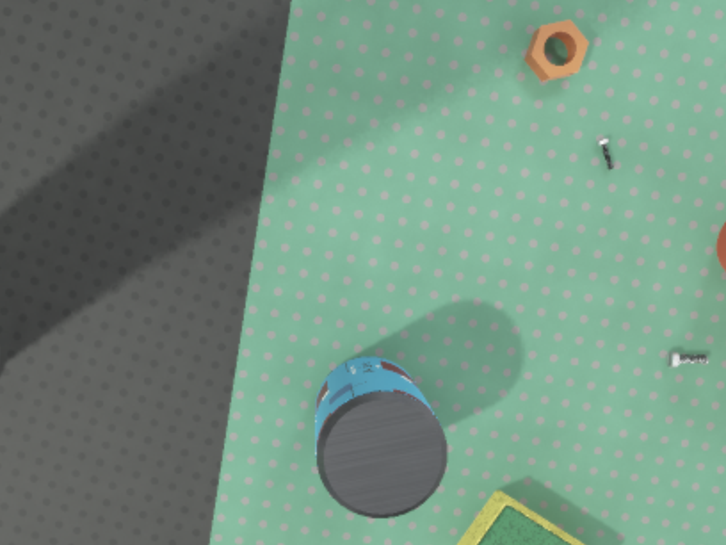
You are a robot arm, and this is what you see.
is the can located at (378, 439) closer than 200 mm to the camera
no
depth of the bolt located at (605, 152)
about 530 mm
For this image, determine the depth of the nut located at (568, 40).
about 518 mm
